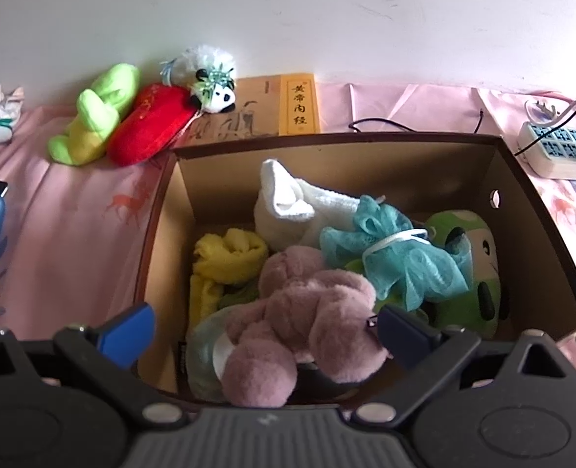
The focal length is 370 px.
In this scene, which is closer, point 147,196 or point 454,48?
point 147,196

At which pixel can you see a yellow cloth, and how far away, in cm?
(230, 255), 31.4 cm

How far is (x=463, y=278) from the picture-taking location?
0.764 ft

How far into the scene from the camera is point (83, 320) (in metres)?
0.336

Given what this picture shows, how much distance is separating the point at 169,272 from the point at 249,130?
258 millimetres

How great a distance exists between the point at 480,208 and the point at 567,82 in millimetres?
475

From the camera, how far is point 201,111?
50.0 centimetres

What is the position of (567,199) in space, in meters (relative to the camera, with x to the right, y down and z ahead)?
(0.389, -0.042, 0.393)

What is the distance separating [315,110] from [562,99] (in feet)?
1.706

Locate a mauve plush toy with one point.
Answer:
(304, 319)

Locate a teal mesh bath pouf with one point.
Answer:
(397,250)

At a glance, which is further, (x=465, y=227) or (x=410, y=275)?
(x=465, y=227)

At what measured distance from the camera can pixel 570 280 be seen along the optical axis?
21.5 cm

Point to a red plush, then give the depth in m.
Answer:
[152,126], 0.447 m

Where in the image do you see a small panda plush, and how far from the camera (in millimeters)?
(211, 84), 478 millimeters

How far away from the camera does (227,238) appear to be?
0.328 metres

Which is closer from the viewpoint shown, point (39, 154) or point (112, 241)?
point (112, 241)

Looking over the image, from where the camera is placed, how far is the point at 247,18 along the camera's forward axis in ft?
1.564

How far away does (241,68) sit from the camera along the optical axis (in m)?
0.545

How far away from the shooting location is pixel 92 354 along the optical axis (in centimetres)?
7.7

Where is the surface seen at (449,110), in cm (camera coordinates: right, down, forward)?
(25.7, -19.1, 51.1)

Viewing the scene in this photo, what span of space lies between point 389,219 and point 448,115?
0.336 m

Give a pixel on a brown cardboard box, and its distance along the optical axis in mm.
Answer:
(519, 206), 289 mm
